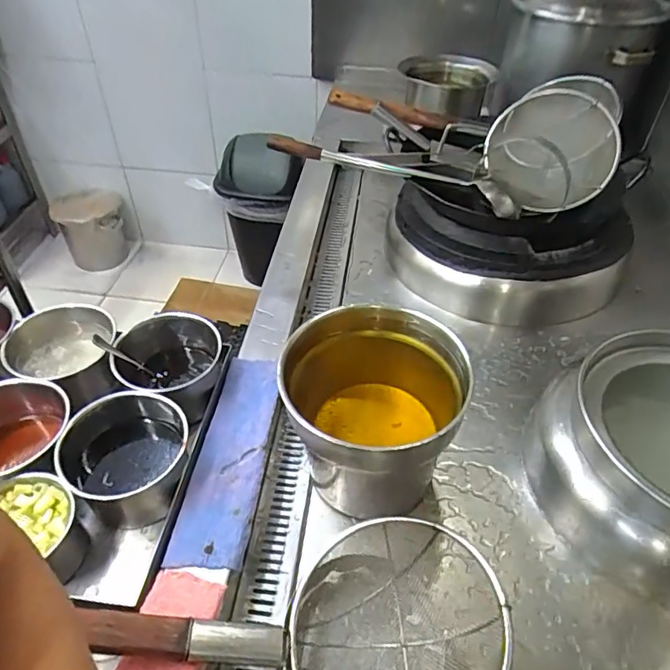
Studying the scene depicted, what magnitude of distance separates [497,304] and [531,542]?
469 mm

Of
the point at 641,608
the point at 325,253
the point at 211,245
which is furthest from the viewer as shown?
the point at 211,245

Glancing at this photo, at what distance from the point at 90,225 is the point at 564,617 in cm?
199.6

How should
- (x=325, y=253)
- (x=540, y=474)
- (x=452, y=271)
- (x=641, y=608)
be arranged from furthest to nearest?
(x=325, y=253)
(x=452, y=271)
(x=540, y=474)
(x=641, y=608)

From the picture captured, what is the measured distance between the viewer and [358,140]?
1.493m

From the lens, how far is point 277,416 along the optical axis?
0.841 m

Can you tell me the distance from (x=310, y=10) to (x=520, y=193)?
688 millimetres

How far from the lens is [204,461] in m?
0.710

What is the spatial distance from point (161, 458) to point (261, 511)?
160 mm

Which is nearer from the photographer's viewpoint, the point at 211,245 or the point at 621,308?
the point at 621,308

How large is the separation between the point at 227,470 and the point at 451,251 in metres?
0.613

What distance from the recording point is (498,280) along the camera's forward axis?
100.8 cm

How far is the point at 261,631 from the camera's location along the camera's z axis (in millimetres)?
566

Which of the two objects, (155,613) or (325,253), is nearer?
(155,613)

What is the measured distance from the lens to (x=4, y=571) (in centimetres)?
32.6

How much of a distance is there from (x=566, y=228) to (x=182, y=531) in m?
0.867

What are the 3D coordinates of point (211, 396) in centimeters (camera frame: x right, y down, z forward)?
(-18.8, 9.4, 79.7)

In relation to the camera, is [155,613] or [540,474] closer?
[155,613]

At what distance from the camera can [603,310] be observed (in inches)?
42.22

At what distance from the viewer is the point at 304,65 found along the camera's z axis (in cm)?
151.0

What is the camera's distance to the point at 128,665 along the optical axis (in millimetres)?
519

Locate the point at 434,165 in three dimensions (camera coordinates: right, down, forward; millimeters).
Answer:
(206, -351, 1082)

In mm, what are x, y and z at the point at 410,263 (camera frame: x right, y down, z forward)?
(158, -150, 1092)
